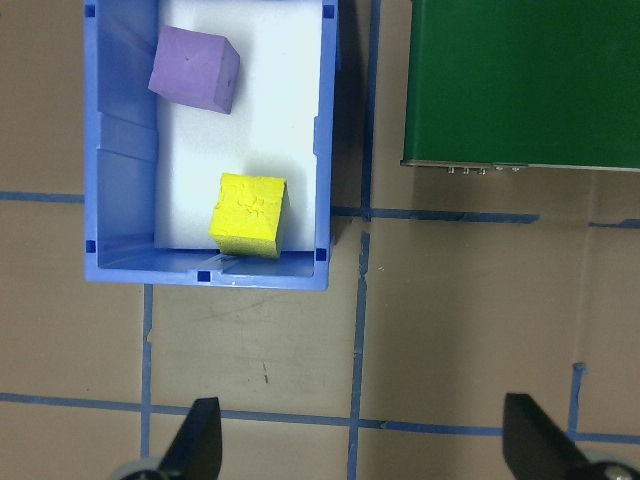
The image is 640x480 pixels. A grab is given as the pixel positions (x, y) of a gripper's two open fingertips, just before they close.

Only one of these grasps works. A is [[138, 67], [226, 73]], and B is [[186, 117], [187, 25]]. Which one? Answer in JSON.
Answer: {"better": "B", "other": "finger_hits_object"}

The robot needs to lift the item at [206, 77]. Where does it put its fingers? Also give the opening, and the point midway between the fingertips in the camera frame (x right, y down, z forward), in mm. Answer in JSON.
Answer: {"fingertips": [[178, 115], [212, 31]], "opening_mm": 85, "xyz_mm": [-122, -159, 441]}

